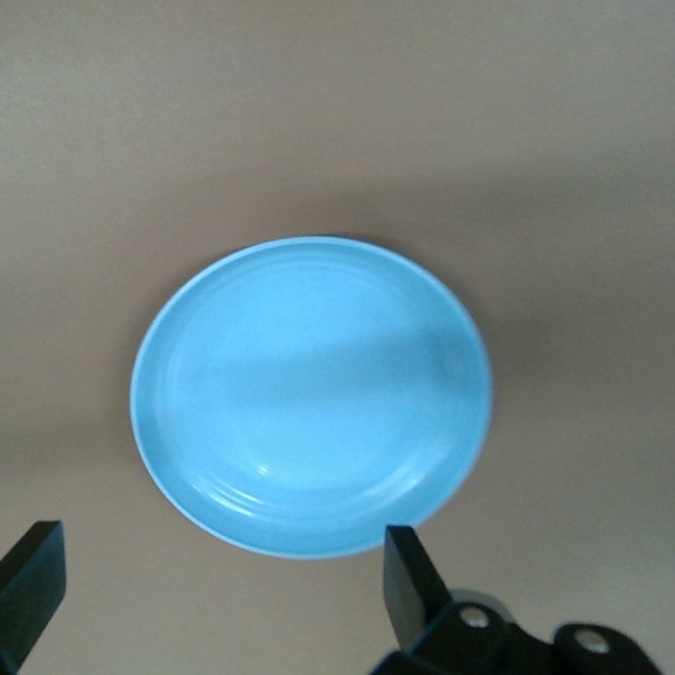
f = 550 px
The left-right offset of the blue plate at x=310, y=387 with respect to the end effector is 3.8 centimeters to the right.
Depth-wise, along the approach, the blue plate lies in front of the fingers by 15.6 centimeters.
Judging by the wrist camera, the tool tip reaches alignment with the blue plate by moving up.
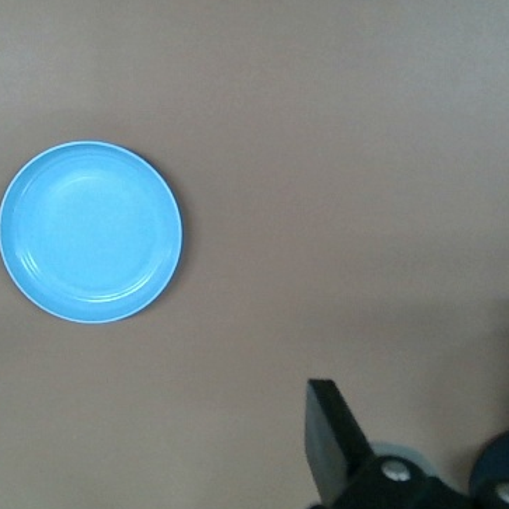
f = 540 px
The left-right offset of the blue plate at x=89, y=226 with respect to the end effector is 9.3 centimeters to the left.
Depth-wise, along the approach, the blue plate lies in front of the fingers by 43.6 centimeters.
